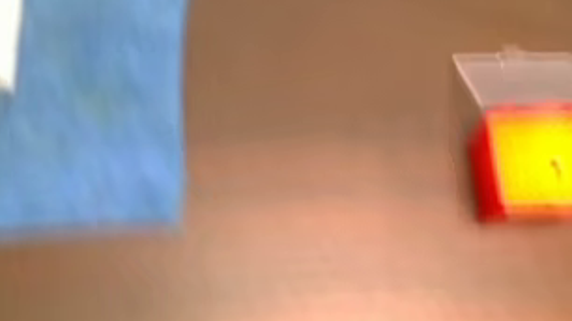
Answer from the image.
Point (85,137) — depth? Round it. Looks like 21 inches.
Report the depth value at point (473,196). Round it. I'd estimate 21 inches.
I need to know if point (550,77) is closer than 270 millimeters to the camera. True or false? False
